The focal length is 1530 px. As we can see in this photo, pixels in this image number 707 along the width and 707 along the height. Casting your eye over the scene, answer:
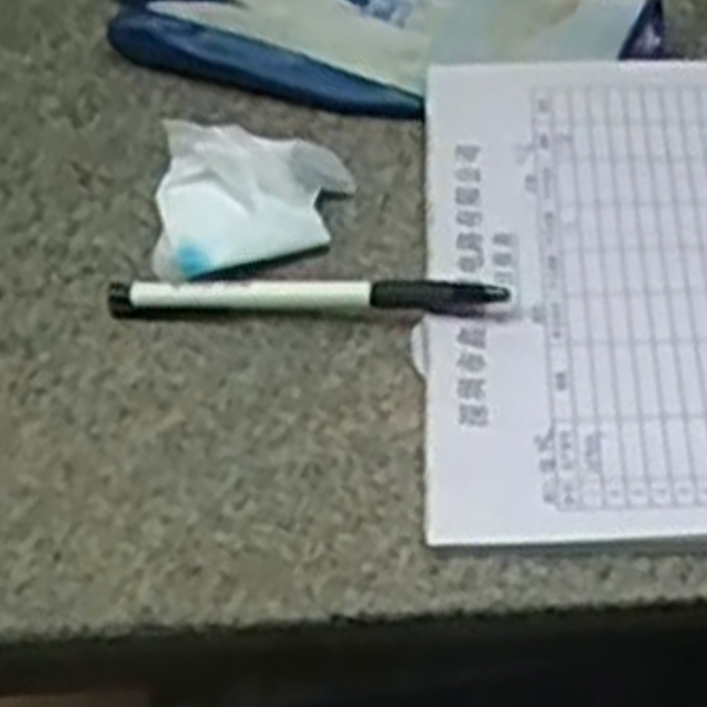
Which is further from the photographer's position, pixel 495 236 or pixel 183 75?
pixel 183 75

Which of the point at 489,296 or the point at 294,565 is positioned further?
the point at 489,296

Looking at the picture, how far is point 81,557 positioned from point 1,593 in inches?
0.99

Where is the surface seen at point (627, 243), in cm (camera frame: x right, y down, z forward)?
(9.2, -3.7, 51.5)

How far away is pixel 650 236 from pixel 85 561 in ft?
0.710

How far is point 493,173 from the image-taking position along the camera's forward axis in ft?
1.765

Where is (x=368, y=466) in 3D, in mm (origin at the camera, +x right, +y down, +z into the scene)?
(5, 34, 465)

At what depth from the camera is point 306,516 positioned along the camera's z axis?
45.5 centimetres

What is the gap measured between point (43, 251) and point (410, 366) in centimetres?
14.4

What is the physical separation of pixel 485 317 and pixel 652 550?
0.328 ft

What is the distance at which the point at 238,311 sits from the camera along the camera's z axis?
0.509 metres

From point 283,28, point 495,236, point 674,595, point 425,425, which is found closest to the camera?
point 674,595

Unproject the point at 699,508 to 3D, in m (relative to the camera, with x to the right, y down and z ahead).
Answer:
(0.100, 0.045, 0.438)

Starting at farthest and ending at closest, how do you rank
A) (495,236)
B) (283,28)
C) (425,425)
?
(283,28), (495,236), (425,425)

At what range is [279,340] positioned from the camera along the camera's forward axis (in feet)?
1.656

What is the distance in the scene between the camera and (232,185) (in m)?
0.532

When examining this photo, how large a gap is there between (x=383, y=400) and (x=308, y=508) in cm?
4.7

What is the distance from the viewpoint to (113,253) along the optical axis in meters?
0.538

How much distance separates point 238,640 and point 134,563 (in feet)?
0.128

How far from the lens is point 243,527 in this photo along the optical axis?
0.453 metres

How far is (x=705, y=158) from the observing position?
540mm

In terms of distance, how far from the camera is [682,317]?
0.490 meters

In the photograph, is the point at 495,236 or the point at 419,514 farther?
the point at 495,236
